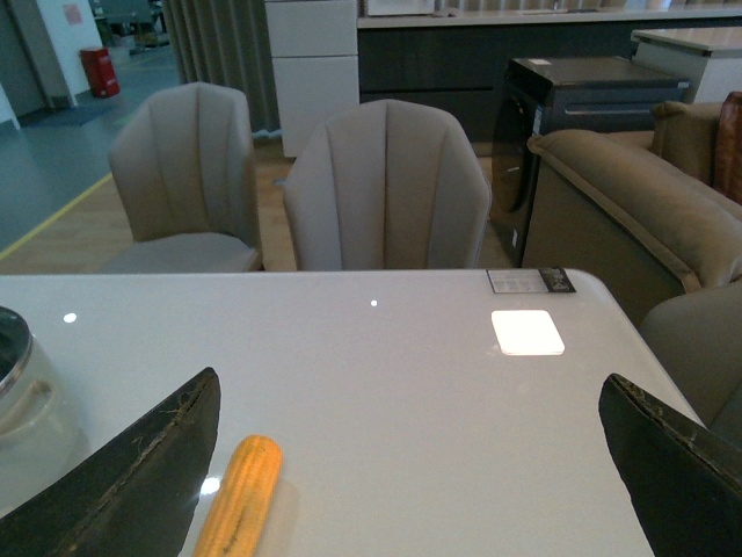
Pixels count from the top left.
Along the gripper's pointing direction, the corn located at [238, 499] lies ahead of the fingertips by 17.6 centimetres.
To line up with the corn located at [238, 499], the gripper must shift left.
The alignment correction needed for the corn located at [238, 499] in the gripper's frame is 12.5 centimetres to the left and 29.3 centimetres down.
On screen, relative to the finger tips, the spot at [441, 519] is lower.
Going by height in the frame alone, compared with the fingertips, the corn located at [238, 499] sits lower.
